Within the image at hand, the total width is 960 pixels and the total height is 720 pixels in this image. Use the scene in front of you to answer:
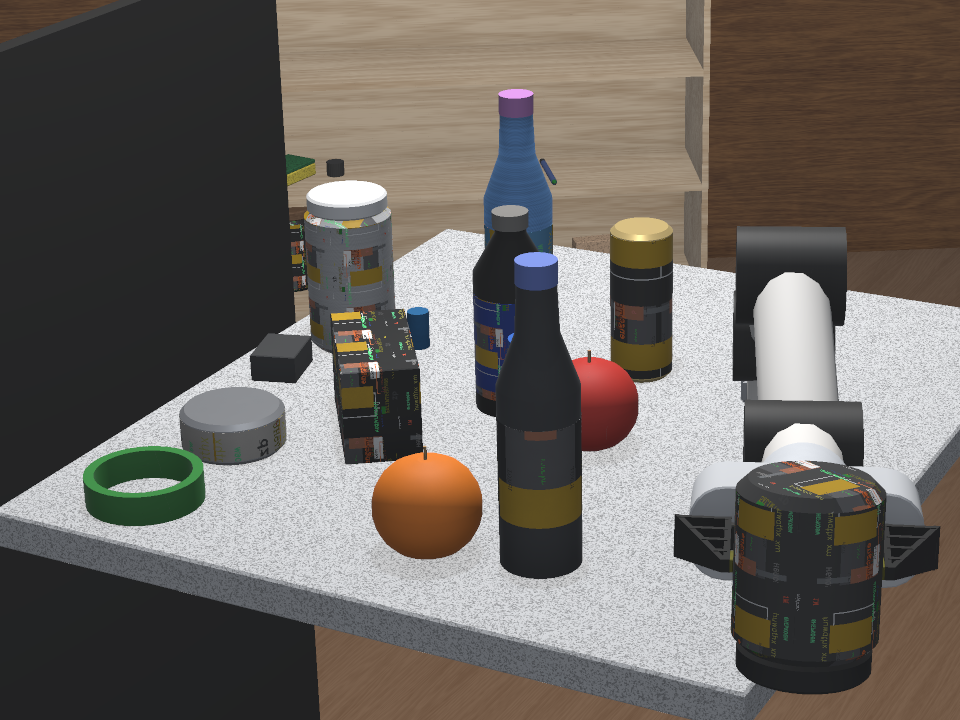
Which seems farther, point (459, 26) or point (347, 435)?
point (459, 26)

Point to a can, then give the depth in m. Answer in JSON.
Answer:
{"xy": [233, 425], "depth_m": 1.777}

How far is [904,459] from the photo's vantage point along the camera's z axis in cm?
176.8

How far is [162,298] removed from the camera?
2.228 metres

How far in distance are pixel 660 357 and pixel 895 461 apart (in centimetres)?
24.2

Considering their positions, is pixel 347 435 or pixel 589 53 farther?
pixel 589 53

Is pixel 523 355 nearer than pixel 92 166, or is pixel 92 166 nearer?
pixel 523 355

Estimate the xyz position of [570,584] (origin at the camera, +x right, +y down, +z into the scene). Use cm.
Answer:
(6.4, 15.9, 159.2)

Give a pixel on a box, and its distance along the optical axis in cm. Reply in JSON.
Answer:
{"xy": [376, 386], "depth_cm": 176.3}

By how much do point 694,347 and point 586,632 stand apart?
20.42 inches

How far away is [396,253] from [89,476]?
2018 millimetres

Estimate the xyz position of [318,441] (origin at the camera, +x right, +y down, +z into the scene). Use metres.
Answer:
(-0.131, 0.066, 1.828)

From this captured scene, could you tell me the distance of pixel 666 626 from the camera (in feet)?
5.029

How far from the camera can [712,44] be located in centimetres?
462.5

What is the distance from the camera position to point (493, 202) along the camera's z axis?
194.0cm

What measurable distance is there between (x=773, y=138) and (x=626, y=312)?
9.465 feet

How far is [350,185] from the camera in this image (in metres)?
1.990

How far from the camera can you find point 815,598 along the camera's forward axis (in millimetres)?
1130

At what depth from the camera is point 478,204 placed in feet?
12.105
